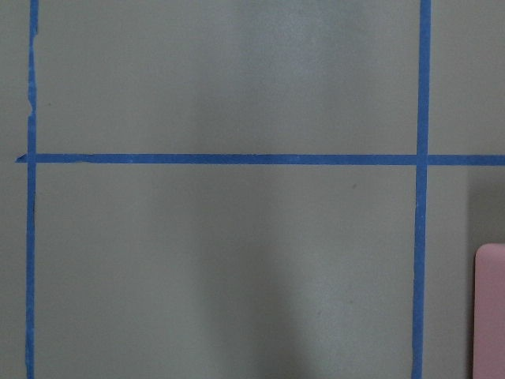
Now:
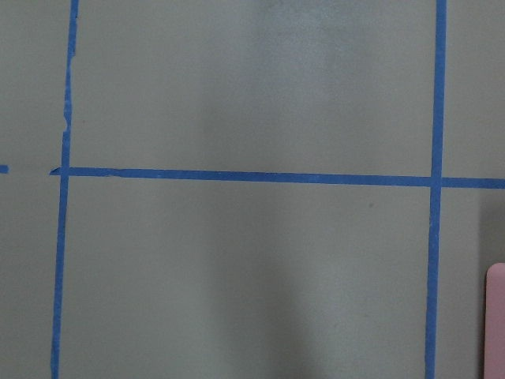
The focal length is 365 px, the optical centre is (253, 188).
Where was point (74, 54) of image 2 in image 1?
[37, 32]
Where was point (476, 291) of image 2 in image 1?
[464, 273]
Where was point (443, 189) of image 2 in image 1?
[429, 167]
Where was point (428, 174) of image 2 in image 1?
[414, 152]
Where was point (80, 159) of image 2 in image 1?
[48, 145]
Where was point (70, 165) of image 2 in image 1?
[37, 152]
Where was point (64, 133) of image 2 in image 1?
[29, 118]
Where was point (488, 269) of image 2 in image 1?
[477, 251]
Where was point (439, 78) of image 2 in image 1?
[424, 50]
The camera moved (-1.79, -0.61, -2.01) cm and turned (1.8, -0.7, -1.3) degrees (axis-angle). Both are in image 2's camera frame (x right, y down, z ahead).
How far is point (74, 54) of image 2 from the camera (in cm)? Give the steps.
Same point in image 1: (37, 32)
Lens distortion: small
Without the rotation = (37, 32) rotated by (-1.8, 0.7, 1.3) degrees = (49, 42)
Disparity in x = 49 - 74 = -25 px
Pixels from centre = 49 - 253 = -204 px
Depth = (focal length * move right - pixels from centre * move ahead) / disparity = (365 * (-1.79) - (-204) * (-2.01)) / (-25) = (-653.35 - 410.04) / (-25) = -1063.39 / (-25) = 42.5 cm
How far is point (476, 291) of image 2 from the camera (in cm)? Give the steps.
Same point in image 1: (464, 273)
Lens distortion: small
Without the rotation = (464, 273) rotated by (-1.8, 0.7, 1.3) degrees = (470, 291)
Disparity in x = 470 - 476 = -6 px, too small to triangulate
Estimated depth: about 36.0 cm
